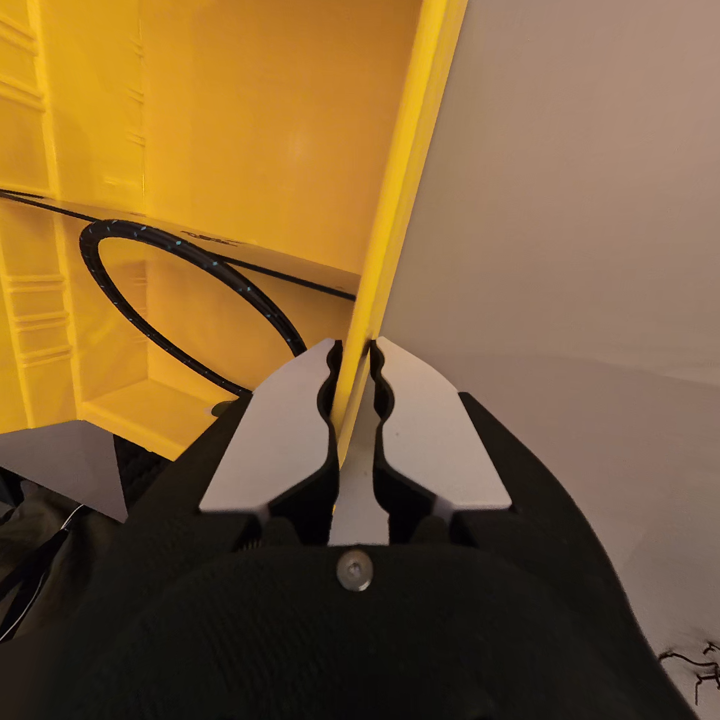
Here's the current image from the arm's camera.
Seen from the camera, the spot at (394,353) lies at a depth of 0.115 metres.
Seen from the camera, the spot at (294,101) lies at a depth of 0.167 metres.
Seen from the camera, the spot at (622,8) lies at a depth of 0.123 metres.
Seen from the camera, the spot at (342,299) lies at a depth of 0.188 metres.
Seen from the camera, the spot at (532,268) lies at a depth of 0.158 metres.
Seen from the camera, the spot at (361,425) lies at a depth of 0.216 metres.
